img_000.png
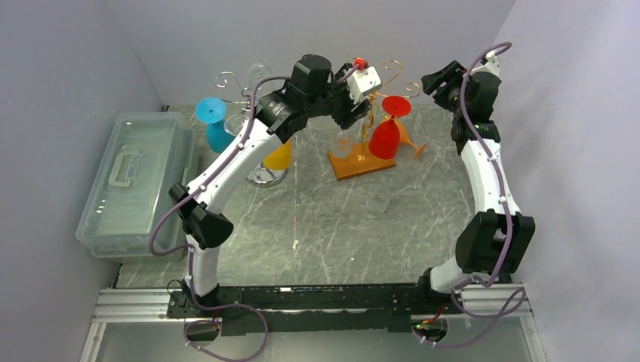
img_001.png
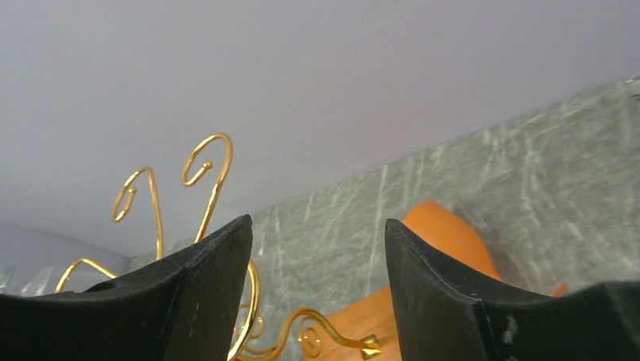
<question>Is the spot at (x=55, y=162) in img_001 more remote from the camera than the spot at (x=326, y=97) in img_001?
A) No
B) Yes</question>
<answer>B)</answer>
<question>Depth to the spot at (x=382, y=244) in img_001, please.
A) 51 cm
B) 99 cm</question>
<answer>A)</answer>
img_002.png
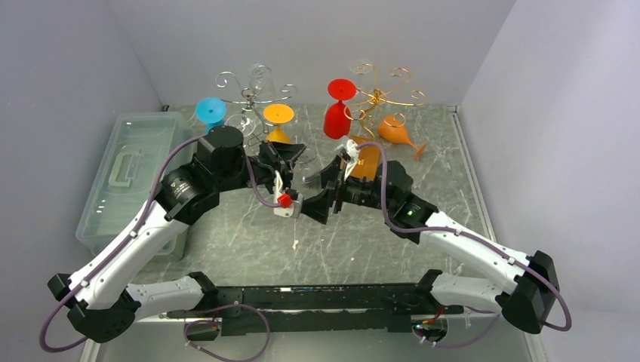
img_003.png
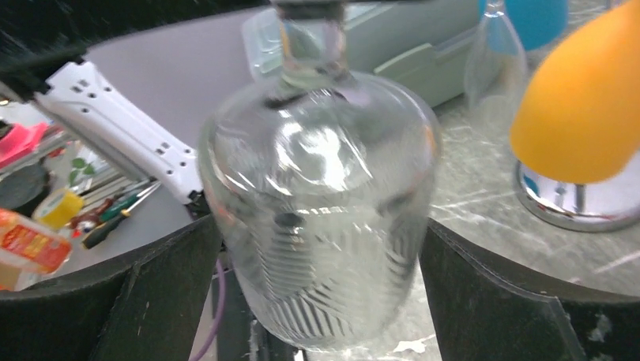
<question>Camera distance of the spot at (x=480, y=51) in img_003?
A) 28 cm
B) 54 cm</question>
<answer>A)</answer>
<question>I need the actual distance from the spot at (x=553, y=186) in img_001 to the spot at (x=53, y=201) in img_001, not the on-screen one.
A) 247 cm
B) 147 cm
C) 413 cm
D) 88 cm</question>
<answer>D)</answer>
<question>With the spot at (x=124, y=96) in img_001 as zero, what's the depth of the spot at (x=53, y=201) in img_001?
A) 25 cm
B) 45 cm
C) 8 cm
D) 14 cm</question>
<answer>A)</answer>
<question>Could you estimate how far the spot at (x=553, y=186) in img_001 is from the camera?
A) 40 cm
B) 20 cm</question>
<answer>A)</answer>
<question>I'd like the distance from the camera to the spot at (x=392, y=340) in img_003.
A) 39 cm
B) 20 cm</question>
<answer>A)</answer>
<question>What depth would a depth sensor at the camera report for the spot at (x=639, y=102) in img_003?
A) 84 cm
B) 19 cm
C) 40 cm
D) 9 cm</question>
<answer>B)</answer>
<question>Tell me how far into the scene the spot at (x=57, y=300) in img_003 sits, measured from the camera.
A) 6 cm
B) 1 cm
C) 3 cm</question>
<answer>A)</answer>
